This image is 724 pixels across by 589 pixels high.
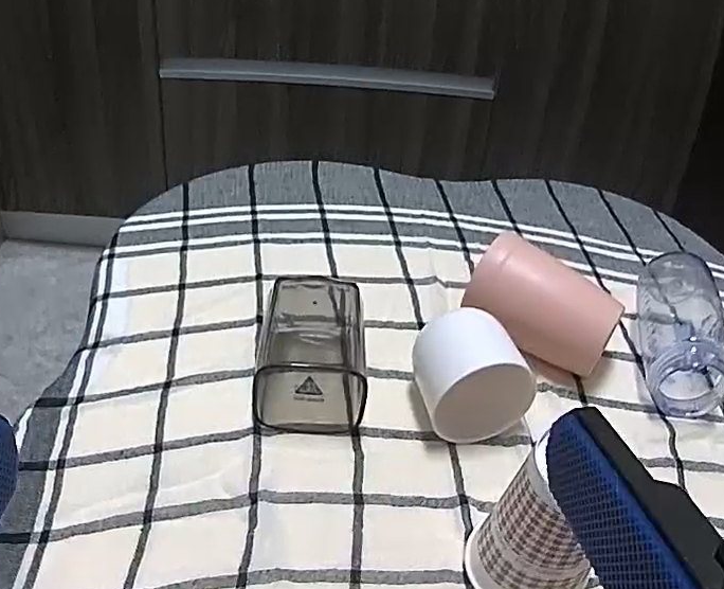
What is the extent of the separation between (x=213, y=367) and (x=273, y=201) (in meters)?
0.23

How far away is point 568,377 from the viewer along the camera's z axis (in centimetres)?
46.1

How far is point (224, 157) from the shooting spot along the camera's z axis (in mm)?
1169

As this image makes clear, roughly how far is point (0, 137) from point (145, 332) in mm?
947

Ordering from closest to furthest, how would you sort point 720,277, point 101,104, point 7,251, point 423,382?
point 423,382 → point 720,277 → point 101,104 → point 7,251

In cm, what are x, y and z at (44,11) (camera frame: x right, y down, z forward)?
(-55.8, -50.0, 97.8)

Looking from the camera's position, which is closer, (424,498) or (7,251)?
(424,498)

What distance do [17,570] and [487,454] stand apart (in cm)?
28.5

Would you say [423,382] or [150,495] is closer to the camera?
[150,495]

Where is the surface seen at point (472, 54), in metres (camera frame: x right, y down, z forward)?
(0.197, -0.404, 1.050)

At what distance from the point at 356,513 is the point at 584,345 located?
19.2 centimetres

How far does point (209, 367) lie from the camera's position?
0.44 m

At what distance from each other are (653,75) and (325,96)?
606 millimetres

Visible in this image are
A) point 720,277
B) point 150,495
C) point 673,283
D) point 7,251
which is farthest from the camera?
point 7,251

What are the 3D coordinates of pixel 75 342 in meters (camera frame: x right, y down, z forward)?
(-0.519, 0.096, 1.108)

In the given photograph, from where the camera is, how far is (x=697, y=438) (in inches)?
16.40

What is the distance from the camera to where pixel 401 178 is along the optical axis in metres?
0.67

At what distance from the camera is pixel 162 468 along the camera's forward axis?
36.5 cm

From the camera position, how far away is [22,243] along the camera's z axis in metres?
1.31

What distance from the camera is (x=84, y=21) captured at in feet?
3.27

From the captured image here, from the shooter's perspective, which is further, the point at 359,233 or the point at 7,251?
the point at 7,251

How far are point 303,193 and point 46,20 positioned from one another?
728 millimetres

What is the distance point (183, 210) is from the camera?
0.59m
